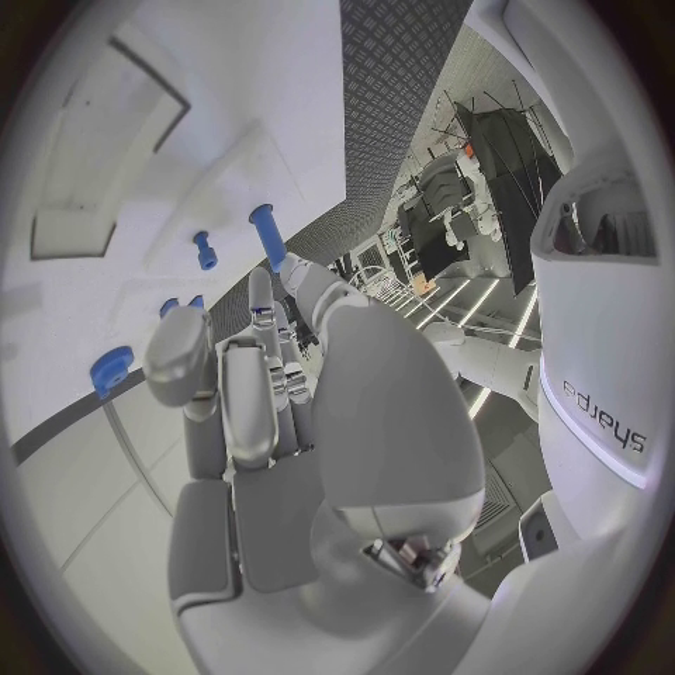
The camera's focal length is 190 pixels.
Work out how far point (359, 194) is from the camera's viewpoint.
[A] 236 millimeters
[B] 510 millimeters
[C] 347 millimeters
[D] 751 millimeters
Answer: A
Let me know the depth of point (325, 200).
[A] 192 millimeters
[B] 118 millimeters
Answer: A
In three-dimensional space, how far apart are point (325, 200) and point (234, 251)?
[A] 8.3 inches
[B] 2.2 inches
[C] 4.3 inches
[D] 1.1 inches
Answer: C
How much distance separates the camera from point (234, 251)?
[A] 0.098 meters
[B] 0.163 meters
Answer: B
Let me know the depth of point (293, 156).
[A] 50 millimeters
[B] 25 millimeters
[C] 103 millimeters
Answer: C
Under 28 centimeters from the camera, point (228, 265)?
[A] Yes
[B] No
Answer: A
